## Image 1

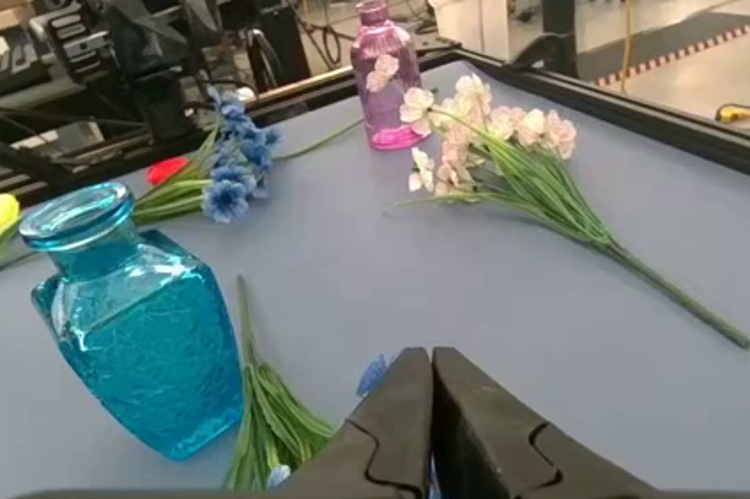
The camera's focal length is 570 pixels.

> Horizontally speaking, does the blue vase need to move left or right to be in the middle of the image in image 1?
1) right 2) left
1
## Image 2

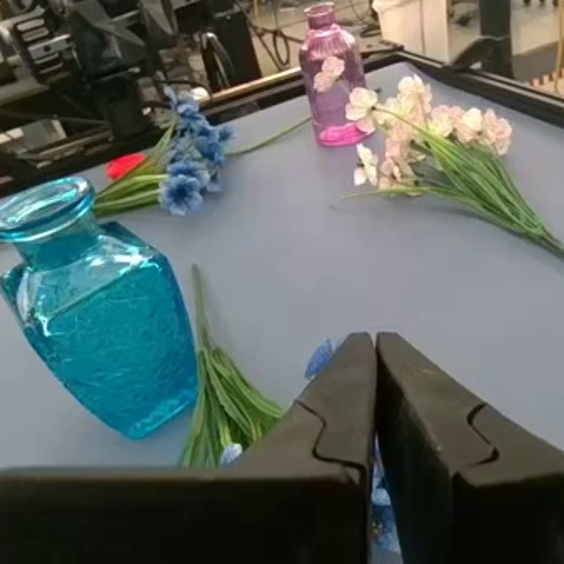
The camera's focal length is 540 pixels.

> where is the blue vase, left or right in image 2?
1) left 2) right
1
